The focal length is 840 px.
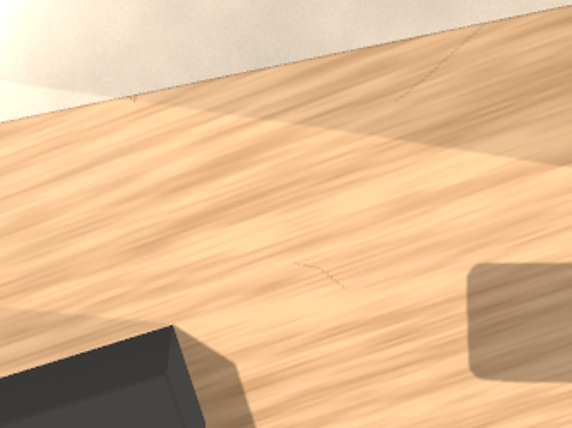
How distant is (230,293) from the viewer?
0.912 feet

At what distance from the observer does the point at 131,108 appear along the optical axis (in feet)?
0.88

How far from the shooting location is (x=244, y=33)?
0.878ft

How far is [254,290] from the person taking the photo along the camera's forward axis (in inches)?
10.97
